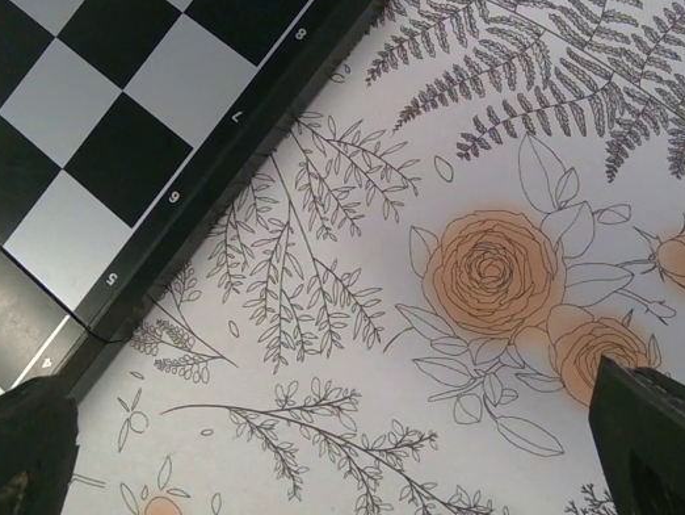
Query: What's the planar correction from the current tool axis to the board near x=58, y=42?
Result: left: 9.6 cm, up: 4.1 cm
Query: The board: still ahead of the fingertips after they advance 6 cm in the direction they face? Answer yes or no.
Result: yes
